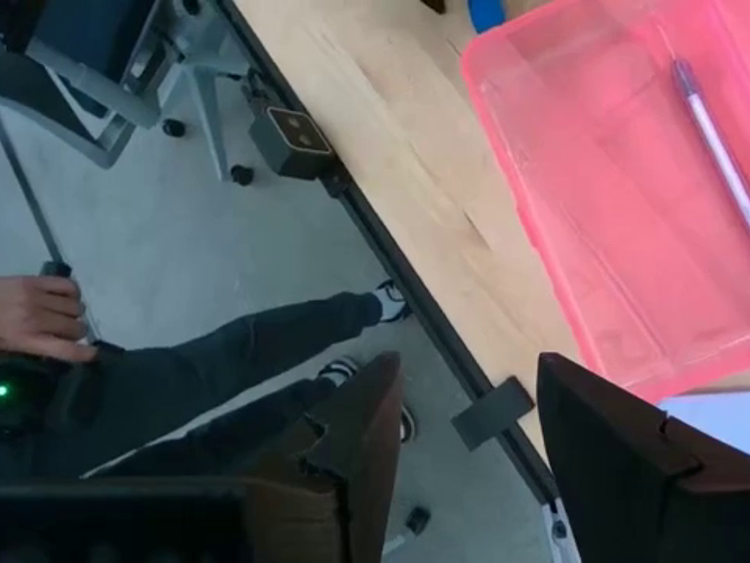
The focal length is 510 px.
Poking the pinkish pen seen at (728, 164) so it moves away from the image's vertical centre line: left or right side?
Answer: left
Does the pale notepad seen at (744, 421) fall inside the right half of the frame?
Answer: yes
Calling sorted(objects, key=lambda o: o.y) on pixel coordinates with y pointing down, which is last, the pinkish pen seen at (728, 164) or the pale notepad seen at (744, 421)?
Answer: the pale notepad
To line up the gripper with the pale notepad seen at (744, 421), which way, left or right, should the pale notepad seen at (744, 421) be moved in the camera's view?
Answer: left
